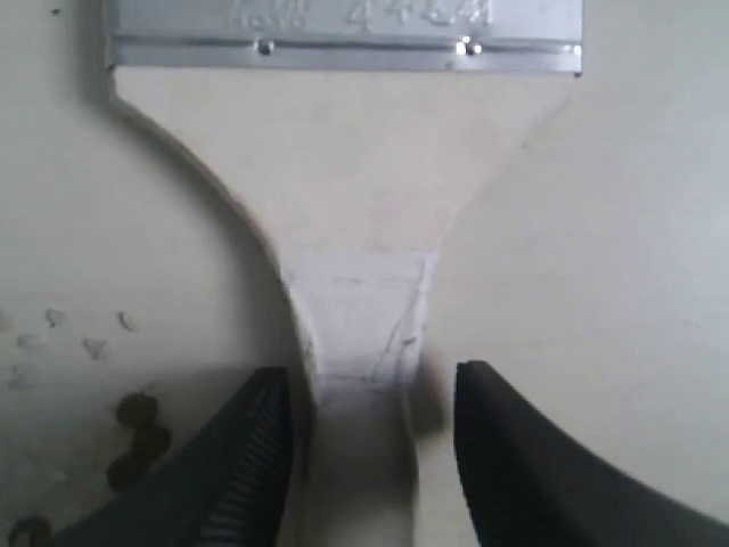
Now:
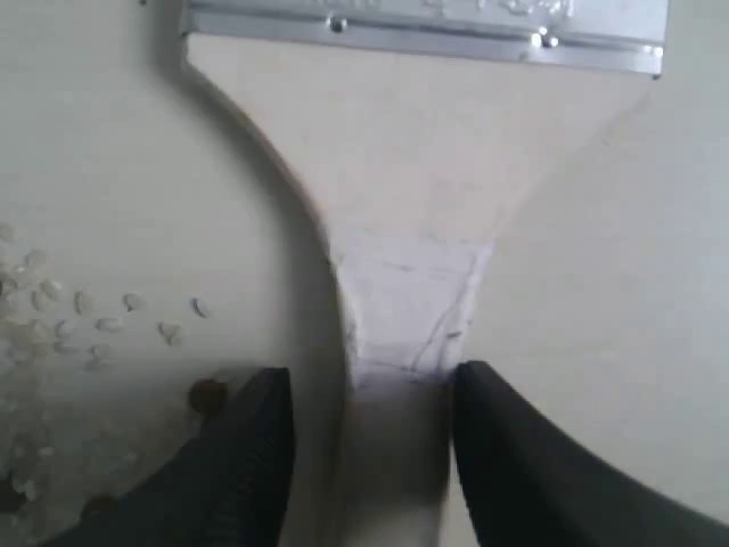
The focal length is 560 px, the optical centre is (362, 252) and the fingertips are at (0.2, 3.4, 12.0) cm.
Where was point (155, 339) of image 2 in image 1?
[80, 354]
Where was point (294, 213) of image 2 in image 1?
[235, 227]
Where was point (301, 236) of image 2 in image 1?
[244, 249]
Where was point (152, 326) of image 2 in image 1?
[76, 341]
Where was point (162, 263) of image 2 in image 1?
[85, 277]
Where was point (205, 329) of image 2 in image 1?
[134, 343]
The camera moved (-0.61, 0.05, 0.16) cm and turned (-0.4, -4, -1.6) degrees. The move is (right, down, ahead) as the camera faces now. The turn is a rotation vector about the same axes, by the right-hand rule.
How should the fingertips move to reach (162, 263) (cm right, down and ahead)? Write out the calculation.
In image 1: (85, 277)
Lens distortion: small
Without the rotation = (85, 277) rotated by (0.4, 4, 1.6) degrees = (132, 265)
Parallax in x = 132 − 162 = -30 px
Pixels from centre = 132 − 362 = -230 px
Depth = (focal length × move right − pixels from centre × move ahead) / parallax = (560 × (-0.61) − (-230) × 0.16) / (-30) = (-341.6 − (-36.8)) / (-30) = -304.8 / (-30) = 10.2 cm
Right of the camera = (x − centre x) × depth / focal length = (162 − 362) × 10.2 / 560 = -3.6 cm
Down from the camera = (y − centre y) × depth / focal length = (263 − 252) × 10.2 / 560 = 0.2 cm
Offset = (right, down, depth) − fingertips = (-3.6, 0.2, 10.2) − (0.2, 3.4, 12.0) = (-3.8, -3.2, -1.8) cm
Would closing now pinch that exact spot? no
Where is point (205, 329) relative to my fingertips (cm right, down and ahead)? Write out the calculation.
In image 1: (134, 343)
Lens distortion: small
Without the rotation = (134, 343) rotated by (0.4, 4, 1.6) degrees = (176, 331)
Parallax in x = 176 − 205 = -29 px
Pixels from centre = 176 − 362 = -186 px
Depth = (focal length × move right − pixels from centre × move ahead) / parallax = (560 × (-0.61) − (-186) × 0.16) / (-29) = (-341.6 − (-29.76)) / (-29) = -311.84 / (-29) = 10.8 cm
Right of the camera = (x − centre x) × depth / focal length = (205 − 362) × 10.8 / 560 = -3.0 cm
Down from the camera = (y − centre y) × depth / focal length = (329 − 252) × 10.8 / 560 = 1.5 cm
Offset = (right, down, depth) − fingertips = (-3.0, 1.5, 10.8) − (0.2, 3.4, 12.0) = (-3.2, -1.9, -1.2) cm
Would closing now pinch that exact spot? no
